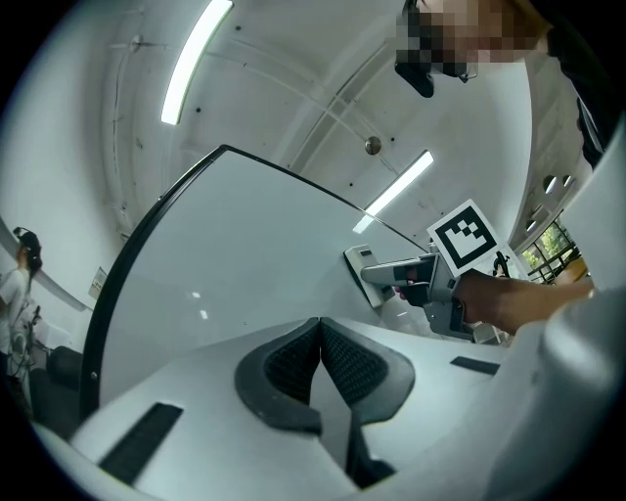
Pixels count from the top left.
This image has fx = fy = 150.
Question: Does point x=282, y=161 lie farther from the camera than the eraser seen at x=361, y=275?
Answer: Yes.

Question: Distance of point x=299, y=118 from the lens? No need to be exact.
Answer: 148 centimeters.

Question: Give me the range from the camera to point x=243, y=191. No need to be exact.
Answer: 24 centimeters.

